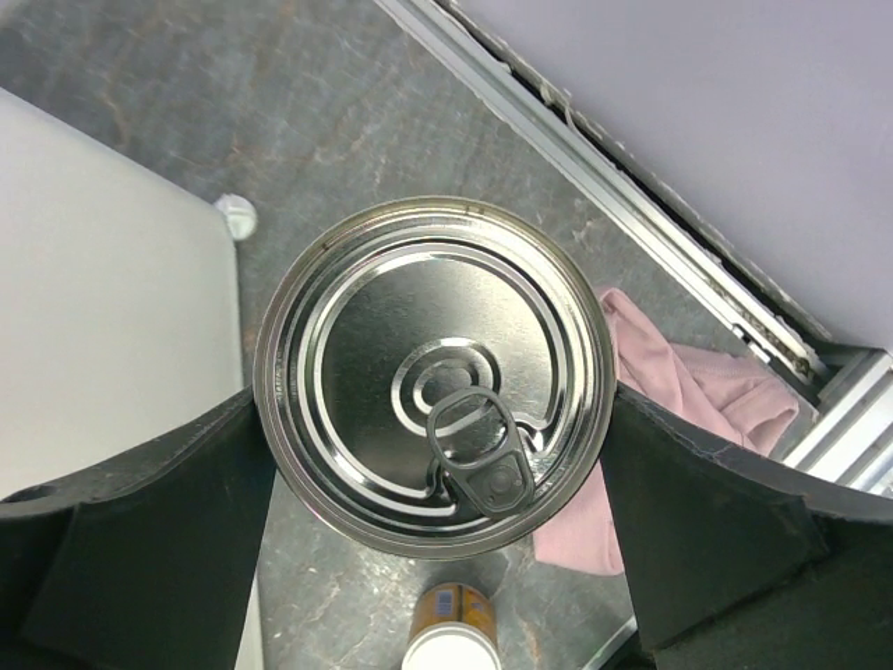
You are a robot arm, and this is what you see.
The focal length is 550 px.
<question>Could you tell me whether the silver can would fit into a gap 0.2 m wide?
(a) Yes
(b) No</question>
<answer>(a) Yes</answer>
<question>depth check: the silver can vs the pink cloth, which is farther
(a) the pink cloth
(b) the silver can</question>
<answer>(a) the pink cloth</answer>
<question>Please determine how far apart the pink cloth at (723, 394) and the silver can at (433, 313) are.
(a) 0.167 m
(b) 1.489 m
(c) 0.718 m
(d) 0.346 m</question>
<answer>(d) 0.346 m</answer>
